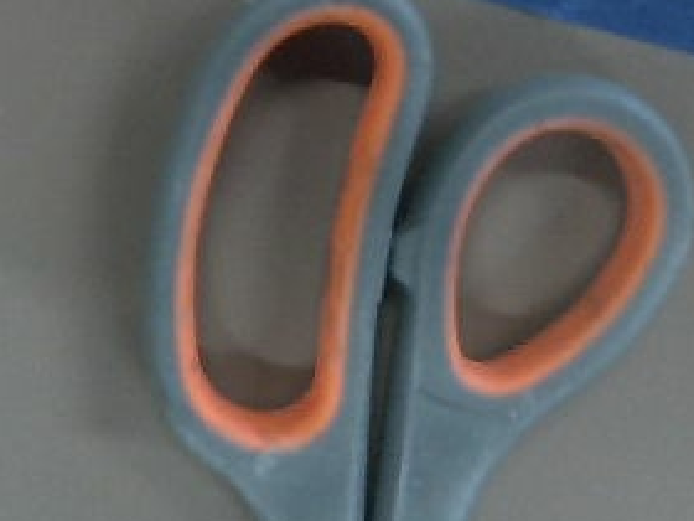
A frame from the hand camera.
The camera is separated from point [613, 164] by 17.5 centimetres.
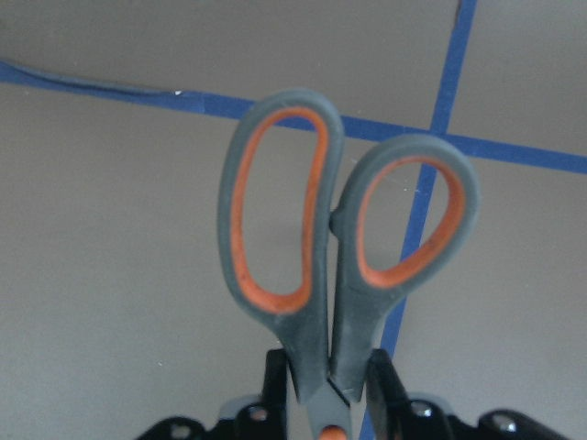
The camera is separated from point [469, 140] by 22.7 centimetres.
